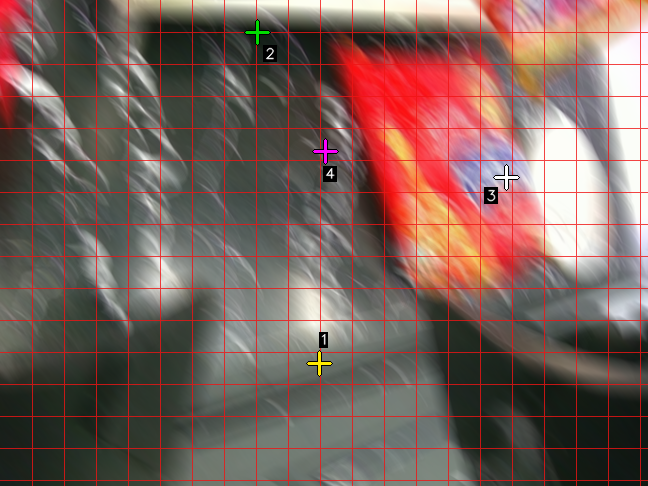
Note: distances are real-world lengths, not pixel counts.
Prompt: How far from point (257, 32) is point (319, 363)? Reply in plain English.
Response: Best guess: 26.6 cm.

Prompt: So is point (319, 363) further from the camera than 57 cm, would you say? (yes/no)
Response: no

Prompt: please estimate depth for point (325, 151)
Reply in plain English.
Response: 32.7 cm or so.

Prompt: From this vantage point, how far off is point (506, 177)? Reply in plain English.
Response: 38.9 cm from the camera.

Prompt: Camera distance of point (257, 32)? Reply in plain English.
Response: Depth: 30.5 cm.

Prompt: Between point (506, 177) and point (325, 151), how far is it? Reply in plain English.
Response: About 19.0 cm.

